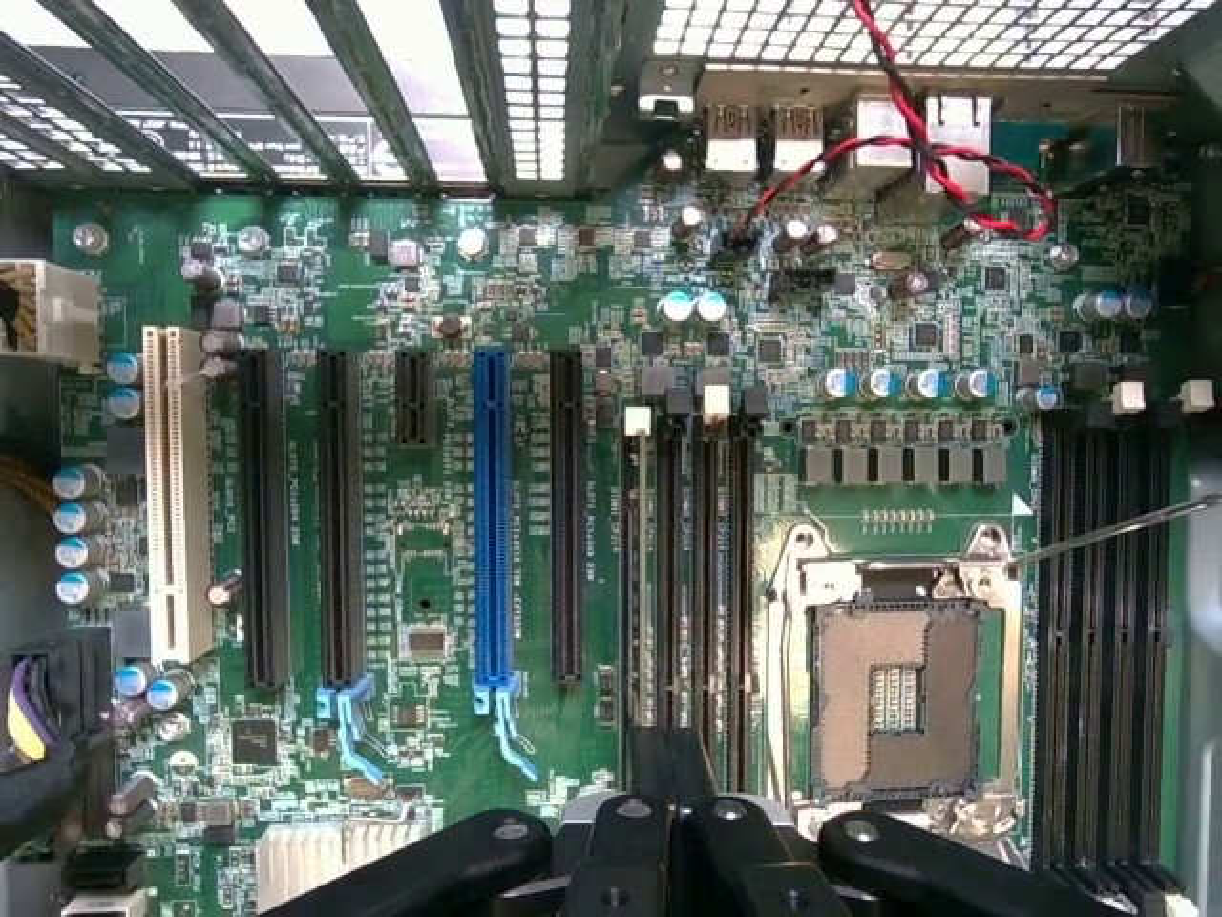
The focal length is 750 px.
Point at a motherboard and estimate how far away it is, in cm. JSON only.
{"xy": [485, 486], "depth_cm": 20.0}
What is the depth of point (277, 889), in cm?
20.4
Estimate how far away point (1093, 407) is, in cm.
20.1
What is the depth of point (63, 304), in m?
0.18
